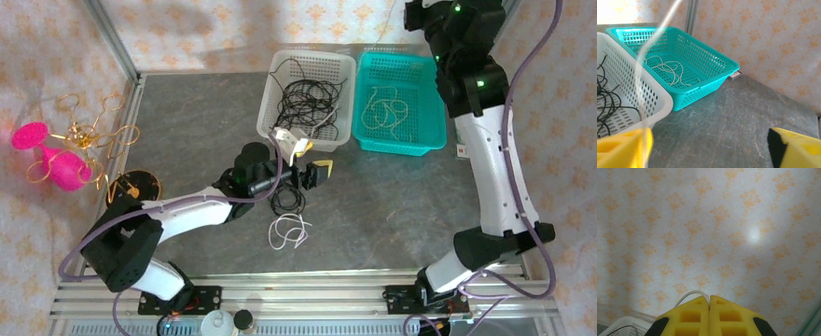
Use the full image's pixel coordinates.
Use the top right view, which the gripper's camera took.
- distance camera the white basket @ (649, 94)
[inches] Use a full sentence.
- The range from the camera to the white basket @ (649, 94) is 10.7 in.
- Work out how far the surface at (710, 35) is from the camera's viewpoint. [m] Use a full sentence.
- The estimated depth of the surface at (710, 35) from the camera is 0.713 m.
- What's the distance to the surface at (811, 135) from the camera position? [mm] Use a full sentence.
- Looking through the camera, the surface at (811, 135) is about 419 mm away.
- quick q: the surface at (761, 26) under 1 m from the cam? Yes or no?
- yes
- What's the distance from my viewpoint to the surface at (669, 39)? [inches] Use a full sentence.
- Seen from the camera, the surface at (669, 39) lies at a depth of 22.5 in.
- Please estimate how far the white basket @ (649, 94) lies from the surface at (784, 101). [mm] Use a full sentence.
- Going straight from the white basket @ (649, 94) to the surface at (784, 101) covers 488 mm.
